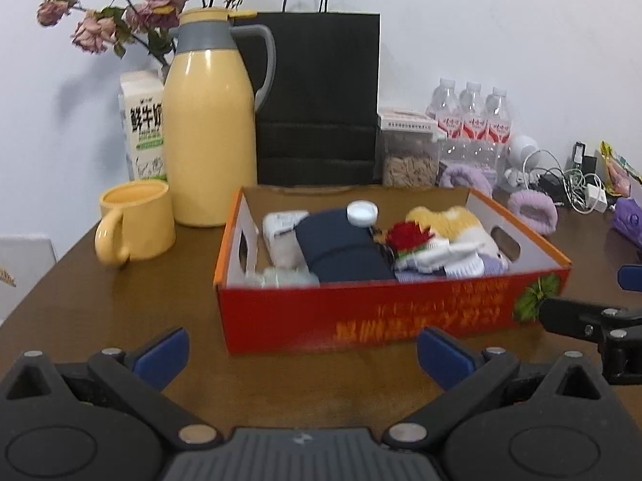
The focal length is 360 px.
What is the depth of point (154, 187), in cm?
45.6
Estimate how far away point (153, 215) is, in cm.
41.0
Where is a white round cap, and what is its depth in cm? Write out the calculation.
Location: (362, 212)
Edge pixels: (346, 214), (378, 214)
Apparent span = 378 - 346 = 32 px
Physical span ≈ 3.0 cm
Depth = focal length * physical span / apparent span = 360 * 3.0 / 32 = 33.8 cm
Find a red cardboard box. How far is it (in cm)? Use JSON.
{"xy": [368, 309], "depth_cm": 26.6}
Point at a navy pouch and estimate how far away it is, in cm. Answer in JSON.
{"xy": [340, 246], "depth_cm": 32.6}
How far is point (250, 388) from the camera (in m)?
0.253
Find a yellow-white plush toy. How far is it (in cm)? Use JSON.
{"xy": [450, 218], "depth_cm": 40.7}
